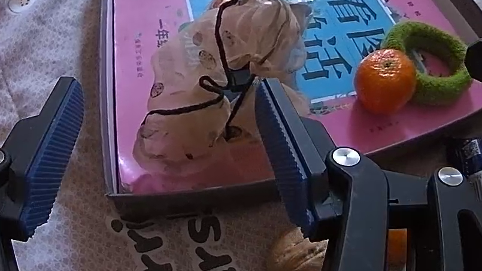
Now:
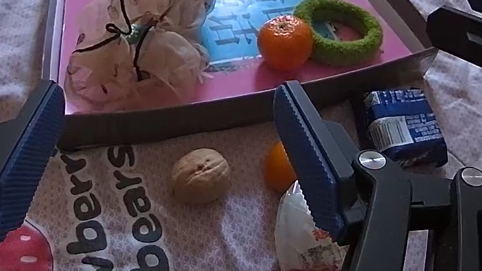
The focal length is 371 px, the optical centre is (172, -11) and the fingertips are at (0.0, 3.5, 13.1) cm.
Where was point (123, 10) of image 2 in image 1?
[222, 57]
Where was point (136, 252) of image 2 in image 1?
out of view
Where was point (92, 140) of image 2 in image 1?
[167, 210]
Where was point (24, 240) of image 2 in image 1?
out of view
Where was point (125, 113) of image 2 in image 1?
[214, 183]
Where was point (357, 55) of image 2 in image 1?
[454, 95]
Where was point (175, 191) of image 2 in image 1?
out of view
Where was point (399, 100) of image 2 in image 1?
out of view
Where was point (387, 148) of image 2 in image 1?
out of view
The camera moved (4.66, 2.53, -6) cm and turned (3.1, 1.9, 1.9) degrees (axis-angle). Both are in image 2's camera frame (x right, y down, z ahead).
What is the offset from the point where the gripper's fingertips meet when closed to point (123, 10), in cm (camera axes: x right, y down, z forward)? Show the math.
Same point in image 1: (222, 57)
Lens distortion: small
With the camera's turn undone = (222, 57) rotated by (-3.1, -1.9, -1.9) degrees = (213, 76)
Shift in x = 213 − 123 = 90 px
Pixels from centre = 213 − 172 = 41 px
Depth = (focal length × move right − pixels from centre × move ahead) ÷ shift = (371 × 4.66 − 41 × (-6)) ÷ 90 = (1728.86 − (-246)) ÷ 90 = 1974.86 ÷ 90 = 21.9 cm
Right of the camera = (x − centre x) × depth ÷ focal length = (123 − 172) × 21.9 ÷ 371 = -2.9 cm
Down from the camera = (y − centre y) × depth ÷ focal length = (10 − (-11)) × 21.9 ÷ 371 = 1.2 cm
Offset = (right, down, depth) − fingertips = (-2.9, 1.2, 21.9) − (0.0, 3.5, 13.1) = (-2.9, -2.3, 8.8) cm
Would closing now pinch that exact spot? no
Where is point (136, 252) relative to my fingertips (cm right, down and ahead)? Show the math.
Same point in image 1: out of view, so can't triangulate
Depth ≈ 15.9 cm
Right of the camera ≈ -1.9 cm
Down from the camera ≈ 13.9 cm
Offset = (right, down, depth) − fingertips = (-1.9, 13.9, 15.9) − (0.0, 3.5, 13.1) = (-1.9, 10.4, 2.8) cm
Would closing now pinch that exact spot? no
